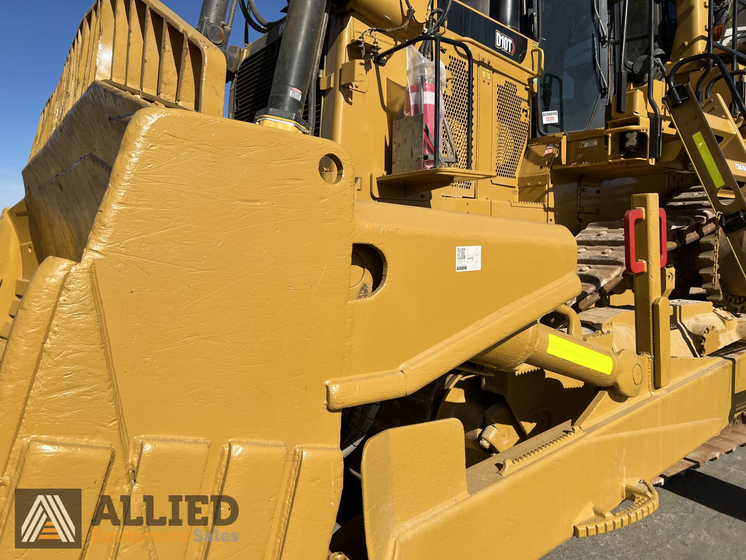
The plastic bag over extinguisher @ [425, 100] has a depth from the camera of 12ft.
Measured from the camera, the fire extinguisher @ [428, 110] is 12ft away.
The nearer to the camera, of the spot at pixel [546, 393] and the spot at pixel [615, 202], is the spot at pixel [546, 393].
The real-world distance between the spot at pixel [546, 477] and the fire extinguisher @ [428, 110] is approximately 6ft.
Between the spot at pixel [395, 354] and the spot at pixel [546, 477], the greater distance from the camera belongs to the spot at pixel [546, 477].
The direct distance between the plastic bag over extinguisher @ [425, 100] and the spot at pixel [395, 354] works out to 6ft.
From the spot at pixel [546, 393] to the spot at pixel [615, 202] it is 7ft.
